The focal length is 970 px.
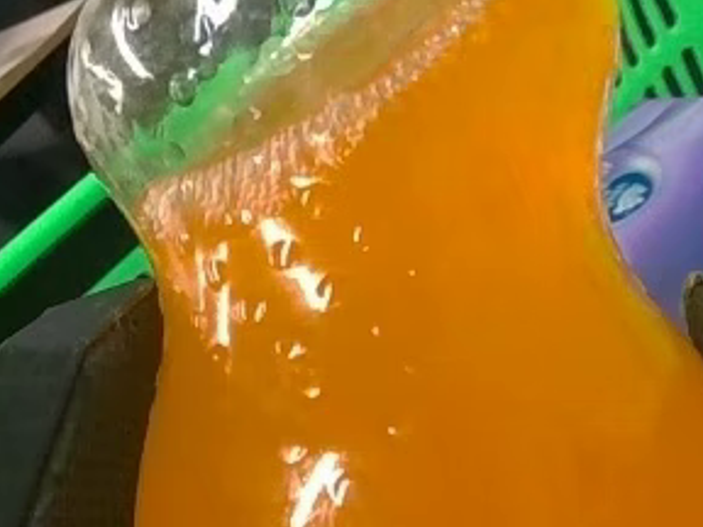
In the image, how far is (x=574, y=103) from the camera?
0.309 ft

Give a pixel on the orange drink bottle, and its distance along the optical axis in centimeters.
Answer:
[421, 408], 8.2 centimeters

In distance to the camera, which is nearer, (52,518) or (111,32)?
(52,518)

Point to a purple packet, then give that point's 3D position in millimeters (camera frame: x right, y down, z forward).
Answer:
(667,172), at (83, -24, 253)

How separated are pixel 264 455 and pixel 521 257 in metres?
0.03

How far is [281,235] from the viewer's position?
8.8 centimetres

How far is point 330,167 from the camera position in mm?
87

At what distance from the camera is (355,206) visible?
86mm

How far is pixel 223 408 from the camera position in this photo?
0.09 metres

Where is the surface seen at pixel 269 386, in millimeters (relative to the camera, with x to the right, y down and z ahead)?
(-7, 11, 86)

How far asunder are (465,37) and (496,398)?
0.109ft

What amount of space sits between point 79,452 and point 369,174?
3.4 centimetres

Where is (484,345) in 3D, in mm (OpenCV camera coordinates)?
(12, 7, 84)

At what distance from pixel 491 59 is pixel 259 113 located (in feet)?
0.07

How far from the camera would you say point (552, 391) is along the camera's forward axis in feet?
0.27

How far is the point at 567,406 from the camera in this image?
82 mm

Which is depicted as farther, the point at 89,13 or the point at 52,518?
the point at 89,13

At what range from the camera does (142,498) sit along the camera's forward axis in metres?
0.09
